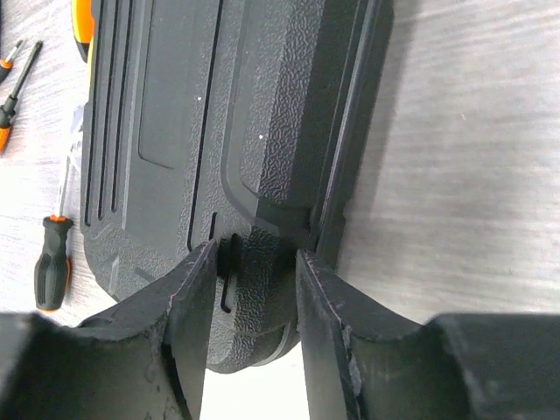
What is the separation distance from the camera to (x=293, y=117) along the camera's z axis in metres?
0.13

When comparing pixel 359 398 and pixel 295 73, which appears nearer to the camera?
pixel 359 398

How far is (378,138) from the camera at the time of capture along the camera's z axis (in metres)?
0.17

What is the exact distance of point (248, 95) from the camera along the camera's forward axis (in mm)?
134

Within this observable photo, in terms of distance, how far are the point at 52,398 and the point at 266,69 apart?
0.378ft

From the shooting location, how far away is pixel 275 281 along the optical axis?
0.14 meters

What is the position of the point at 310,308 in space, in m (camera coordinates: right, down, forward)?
(0.008, 0.027, 0.104)

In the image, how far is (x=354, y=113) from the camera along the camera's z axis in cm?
14.2

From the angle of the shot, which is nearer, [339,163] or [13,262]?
[339,163]

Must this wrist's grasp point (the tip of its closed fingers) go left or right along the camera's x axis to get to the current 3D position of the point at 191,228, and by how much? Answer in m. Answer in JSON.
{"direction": "left", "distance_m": 0.027}

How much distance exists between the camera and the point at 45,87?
0.37m

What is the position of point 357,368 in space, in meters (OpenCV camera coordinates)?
(0.011, 0.024, 0.056)

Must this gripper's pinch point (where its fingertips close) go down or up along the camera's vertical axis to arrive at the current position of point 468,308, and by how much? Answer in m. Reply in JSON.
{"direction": "down", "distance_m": 0.023}

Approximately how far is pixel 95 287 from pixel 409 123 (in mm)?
304

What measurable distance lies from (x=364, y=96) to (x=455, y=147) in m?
0.04

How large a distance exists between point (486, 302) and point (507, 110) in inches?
2.94

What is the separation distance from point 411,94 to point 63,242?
0.33 metres

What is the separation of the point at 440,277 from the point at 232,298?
0.09 metres

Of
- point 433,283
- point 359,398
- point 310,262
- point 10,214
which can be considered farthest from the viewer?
point 10,214

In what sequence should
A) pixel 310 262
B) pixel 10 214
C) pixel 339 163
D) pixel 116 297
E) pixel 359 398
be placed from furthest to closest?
1. pixel 10 214
2. pixel 116 297
3. pixel 339 163
4. pixel 310 262
5. pixel 359 398

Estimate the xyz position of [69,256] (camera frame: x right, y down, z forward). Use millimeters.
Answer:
(-210, 47, 366)

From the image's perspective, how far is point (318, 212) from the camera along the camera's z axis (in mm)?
143

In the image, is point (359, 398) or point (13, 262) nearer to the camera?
point (359, 398)

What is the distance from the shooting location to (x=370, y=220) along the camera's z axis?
180 millimetres

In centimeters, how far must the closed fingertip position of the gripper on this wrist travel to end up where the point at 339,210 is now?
4.0

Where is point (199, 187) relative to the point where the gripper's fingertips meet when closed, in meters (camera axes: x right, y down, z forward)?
(-0.023, -0.026, 0.001)

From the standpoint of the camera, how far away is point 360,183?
0.18 m
